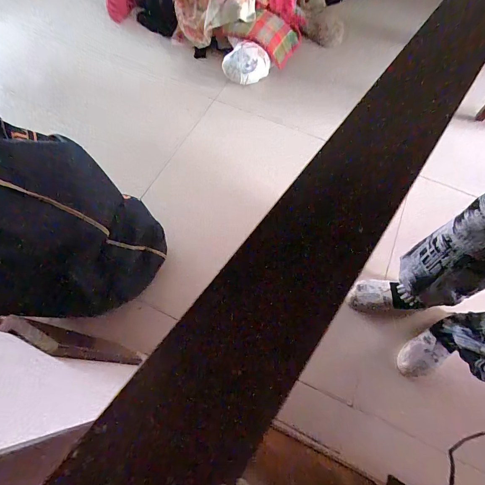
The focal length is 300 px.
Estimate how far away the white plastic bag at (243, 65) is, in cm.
110.5
